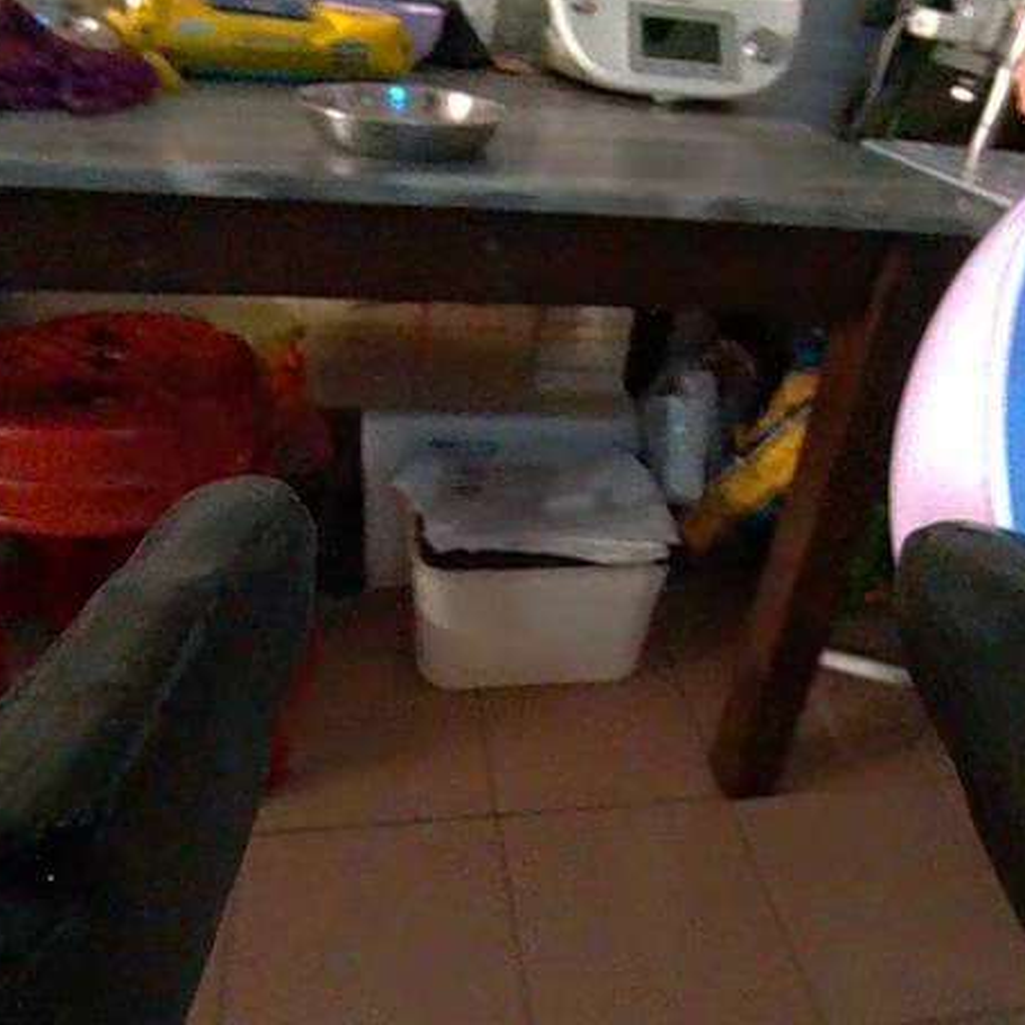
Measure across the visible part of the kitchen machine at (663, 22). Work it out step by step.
True span ≈ 27.9 cm
Endpoints: (546, 22), (800, 22)
Span in the image = 800 - 546 = 254 px
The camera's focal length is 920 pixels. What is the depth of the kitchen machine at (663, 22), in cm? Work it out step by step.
Distance from the camera = focal length * true span / span in the image = 920 * 27.9 / 254 = 101.1 cm
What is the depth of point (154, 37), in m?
0.816
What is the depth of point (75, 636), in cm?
6.9
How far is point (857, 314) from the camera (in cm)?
75.3
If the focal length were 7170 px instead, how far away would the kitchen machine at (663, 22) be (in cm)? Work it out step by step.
Distance from the camera = focal length * true span / span in the image = 7170 * 27.9 / 254 = 787.6 cm
